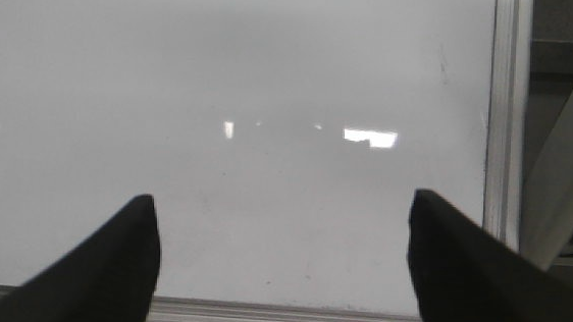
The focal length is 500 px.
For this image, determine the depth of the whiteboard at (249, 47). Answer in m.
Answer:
0.28 m
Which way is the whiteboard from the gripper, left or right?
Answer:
Left
